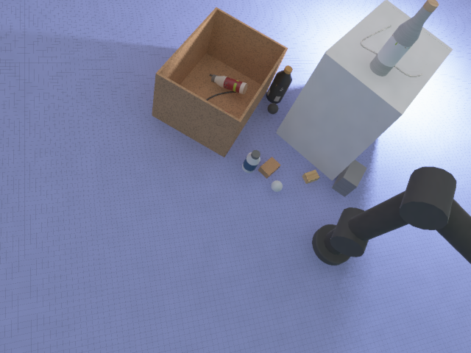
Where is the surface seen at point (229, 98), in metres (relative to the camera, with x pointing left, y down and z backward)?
(0.024, -0.305, -1.459)

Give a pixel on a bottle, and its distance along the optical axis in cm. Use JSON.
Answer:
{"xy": [280, 85], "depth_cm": 141.7}

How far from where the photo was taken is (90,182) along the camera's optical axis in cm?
117.2

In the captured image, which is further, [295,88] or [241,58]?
[295,88]

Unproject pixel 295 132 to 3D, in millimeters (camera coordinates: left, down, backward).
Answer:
(-219, -162, -1368)

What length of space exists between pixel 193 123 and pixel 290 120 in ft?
1.15

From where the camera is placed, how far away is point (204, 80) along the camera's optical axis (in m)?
1.47

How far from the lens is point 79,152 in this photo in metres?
1.21

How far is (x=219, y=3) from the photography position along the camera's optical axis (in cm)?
169.9

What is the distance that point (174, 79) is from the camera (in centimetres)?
133.0

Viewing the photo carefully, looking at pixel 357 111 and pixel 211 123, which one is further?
pixel 211 123

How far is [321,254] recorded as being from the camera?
1220mm

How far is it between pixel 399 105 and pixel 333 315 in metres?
0.66

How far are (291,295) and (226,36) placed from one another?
960 millimetres

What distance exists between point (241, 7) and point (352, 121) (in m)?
0.88

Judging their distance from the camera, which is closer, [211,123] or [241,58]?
[211,123]

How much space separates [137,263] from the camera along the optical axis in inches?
43.13

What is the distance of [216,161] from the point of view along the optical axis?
1319 mm
